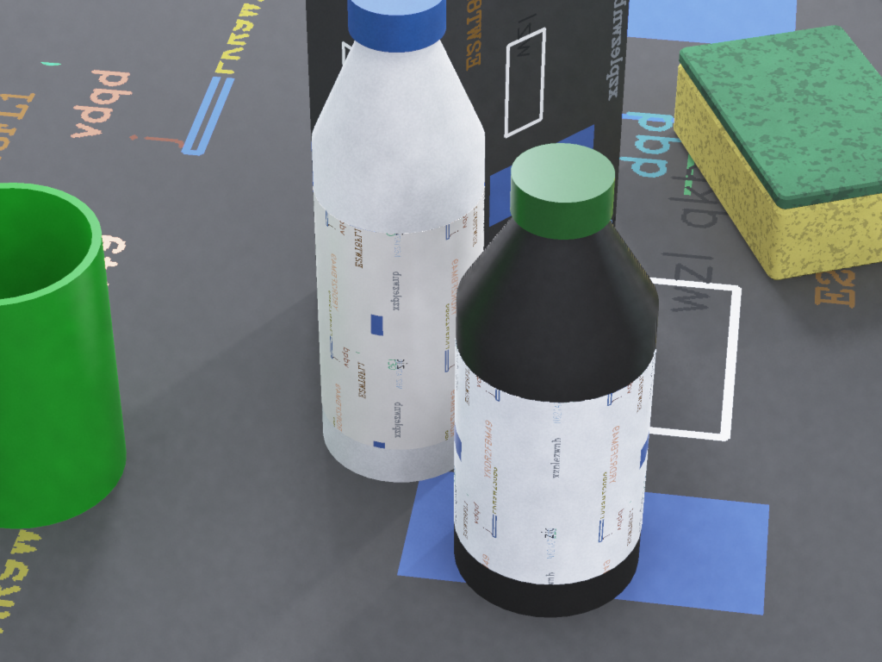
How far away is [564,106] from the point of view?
0.81 m

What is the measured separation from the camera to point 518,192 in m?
0.65

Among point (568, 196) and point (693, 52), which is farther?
point (693, 52)

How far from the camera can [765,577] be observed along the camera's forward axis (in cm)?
73.7

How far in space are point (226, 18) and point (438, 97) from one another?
338 millimetres

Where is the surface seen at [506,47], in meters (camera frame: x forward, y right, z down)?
(0.770, 0.022, -0.096)

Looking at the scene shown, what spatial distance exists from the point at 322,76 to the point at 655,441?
172 millimetres

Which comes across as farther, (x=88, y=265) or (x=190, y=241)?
(x=190, y=241)

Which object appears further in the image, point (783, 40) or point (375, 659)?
point (783, 40)

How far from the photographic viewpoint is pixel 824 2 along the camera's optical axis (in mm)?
1023

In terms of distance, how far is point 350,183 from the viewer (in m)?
0.70

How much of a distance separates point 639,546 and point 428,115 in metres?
0.16

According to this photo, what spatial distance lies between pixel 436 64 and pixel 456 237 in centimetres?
5.8

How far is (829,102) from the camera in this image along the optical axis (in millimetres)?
885

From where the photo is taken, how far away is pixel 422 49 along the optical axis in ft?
2.25

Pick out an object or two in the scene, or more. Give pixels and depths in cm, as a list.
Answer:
- bottle (394,240): 70.8 cm

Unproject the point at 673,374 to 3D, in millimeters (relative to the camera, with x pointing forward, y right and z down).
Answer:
(818, 84, 16)

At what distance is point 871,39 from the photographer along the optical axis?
1.00 metres
